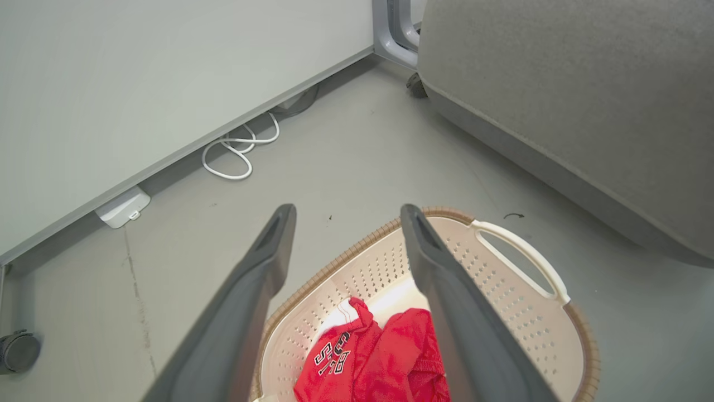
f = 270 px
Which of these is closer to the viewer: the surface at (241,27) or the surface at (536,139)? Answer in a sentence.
Comparing how far the surface at (241,27) and the surface at (536,139) are from the camera, the nearer is the surface at (536,139).
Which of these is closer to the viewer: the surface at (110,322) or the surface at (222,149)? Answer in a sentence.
Comparing how far the surface at (110,322) and the surface at (222,149) are from the camera, the nearer is the surface at (110,322).
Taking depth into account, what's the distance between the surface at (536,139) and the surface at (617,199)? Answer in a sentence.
Measured in 3D, the distance from the surface at (536,139) to the surface at (617,199) is 12.6 cm.
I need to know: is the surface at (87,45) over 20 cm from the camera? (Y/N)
Y.
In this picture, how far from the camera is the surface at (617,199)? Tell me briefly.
The camera depth at the surface at (617,199) is 34.3 cm.
